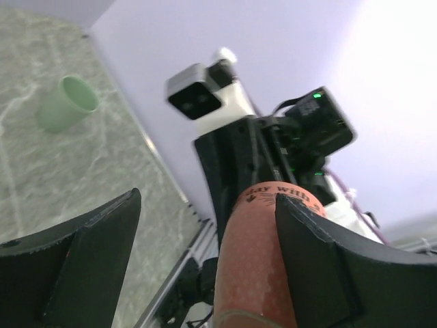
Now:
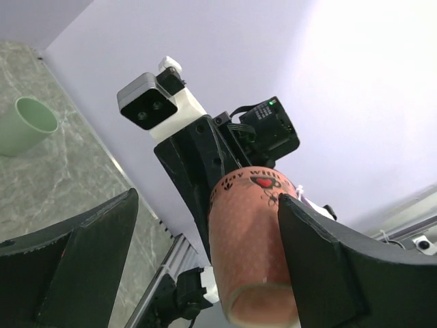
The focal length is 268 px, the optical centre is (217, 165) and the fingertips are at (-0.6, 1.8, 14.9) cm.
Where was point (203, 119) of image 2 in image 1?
[246, 120]
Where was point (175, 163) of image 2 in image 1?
[210, 160]
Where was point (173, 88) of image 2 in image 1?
[221, 82]
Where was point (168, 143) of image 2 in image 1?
[208, 139]
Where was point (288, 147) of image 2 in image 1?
[340, 143]
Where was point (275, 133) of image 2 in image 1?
[323, 129]
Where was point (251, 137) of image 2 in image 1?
[297, 134]
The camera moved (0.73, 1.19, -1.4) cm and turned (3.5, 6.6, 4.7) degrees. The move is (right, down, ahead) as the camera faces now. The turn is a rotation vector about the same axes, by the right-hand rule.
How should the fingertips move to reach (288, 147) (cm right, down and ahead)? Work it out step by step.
Same point in image 1: (340, 143)
Lens distortion: too large to triangulate
Depth by eye: about 33.7 cm
Right of the camera = (x - centre x) * depth / focal length = (288 - 217) * 33.7 / 268 = 8.9 cm
Down from the camera = (y - centre y) * depth / focal length = (147 - 165) * 33.7 / 268 = -2.3 cm
Offset = (right, down, depth) - fingertips = (8.9, -2.3, 33.7) - (-0.6, 1.8, 14.9) = (9.5, -4.1, 18.8) cm
Is that point where the fingertips would close? no
